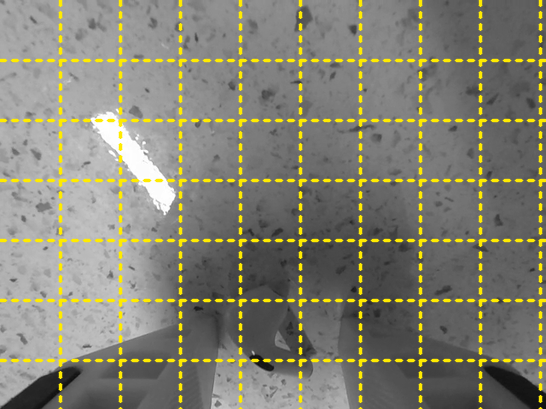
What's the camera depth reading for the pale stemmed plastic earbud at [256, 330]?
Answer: 7.9 cm.
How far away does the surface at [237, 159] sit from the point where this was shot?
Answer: 7.5 cm.
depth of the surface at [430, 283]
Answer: 8.5 cm.
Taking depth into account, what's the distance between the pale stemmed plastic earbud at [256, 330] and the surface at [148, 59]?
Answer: 6.4 cm.
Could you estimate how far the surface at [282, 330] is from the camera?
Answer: 9.2 cm.
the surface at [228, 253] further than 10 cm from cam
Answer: No.
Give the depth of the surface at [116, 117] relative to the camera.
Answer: 7.3 cm.
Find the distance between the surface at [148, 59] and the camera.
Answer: 6.8 cm.
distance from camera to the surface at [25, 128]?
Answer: 7.5 cm.
